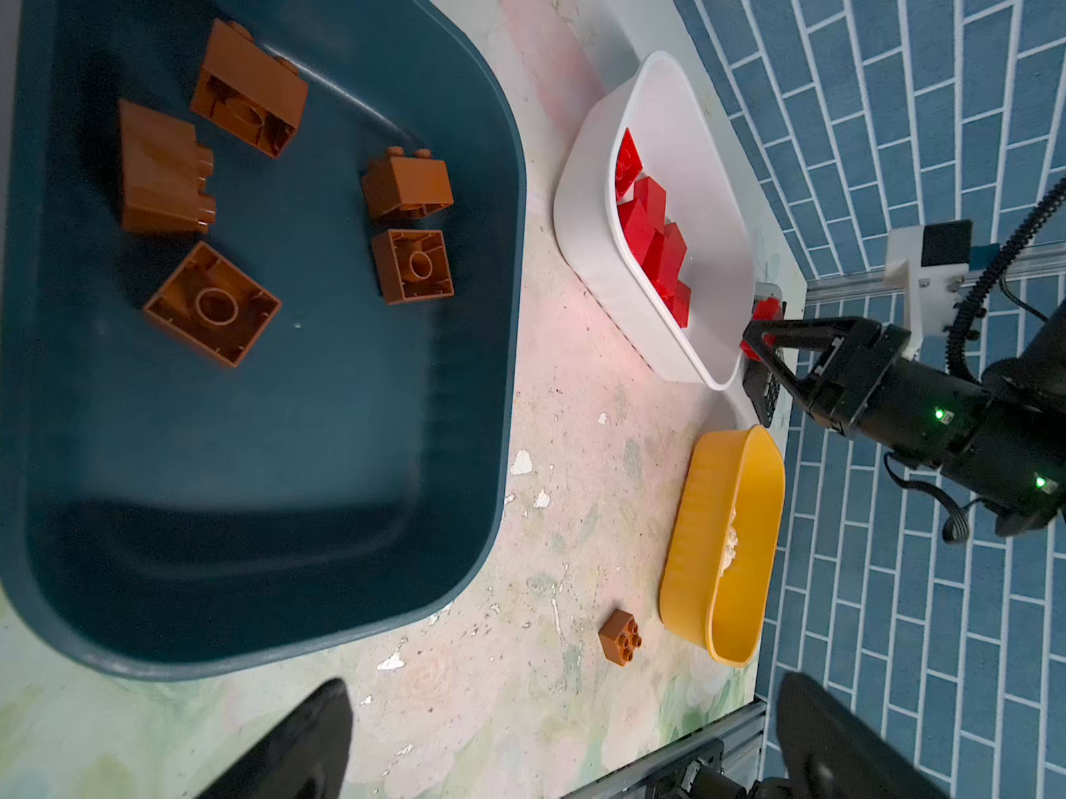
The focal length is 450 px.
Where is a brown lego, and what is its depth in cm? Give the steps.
Location: (253, 92)
Edges: (224, 128), (268, 55)
Size in the image = √((268 − 224)² + (128 − 55)²) = 85 px
Actual size ≈ 3.5 cm
Distance from the camera = focal length × actual size ÷ size in the image = 450 × 3.5 ÷ 85 = 18.5 cm
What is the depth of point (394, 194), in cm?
21.6
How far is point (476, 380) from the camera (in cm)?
23.7
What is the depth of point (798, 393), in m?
0.31
